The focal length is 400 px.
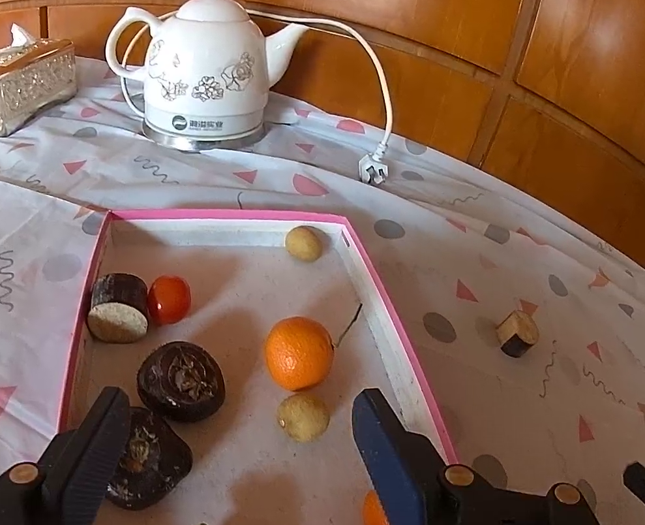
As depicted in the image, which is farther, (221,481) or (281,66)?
(281,66)

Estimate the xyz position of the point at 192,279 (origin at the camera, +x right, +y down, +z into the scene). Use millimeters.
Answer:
(-88, 11, 261)

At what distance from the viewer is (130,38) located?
476mm

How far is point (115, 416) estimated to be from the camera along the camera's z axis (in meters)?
0.092

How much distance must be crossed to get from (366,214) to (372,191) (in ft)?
0.091

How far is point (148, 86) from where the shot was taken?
38.4cm

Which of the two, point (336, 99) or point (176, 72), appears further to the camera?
point (336, 99)

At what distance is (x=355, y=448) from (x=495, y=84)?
469 millimetres

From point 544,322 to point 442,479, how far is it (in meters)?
0.335

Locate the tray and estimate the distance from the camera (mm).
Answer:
(400, 354), 234 mm

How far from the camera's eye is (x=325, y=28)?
0.460m

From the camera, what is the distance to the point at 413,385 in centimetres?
21.8

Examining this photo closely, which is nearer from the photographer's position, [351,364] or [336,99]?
[351,364]

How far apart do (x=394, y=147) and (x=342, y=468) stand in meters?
0.414

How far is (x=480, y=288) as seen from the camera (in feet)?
1.162

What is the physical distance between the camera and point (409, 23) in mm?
434

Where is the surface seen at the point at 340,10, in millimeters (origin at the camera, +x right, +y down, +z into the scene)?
(39, -321, 442)

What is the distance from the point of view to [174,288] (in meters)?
0.220
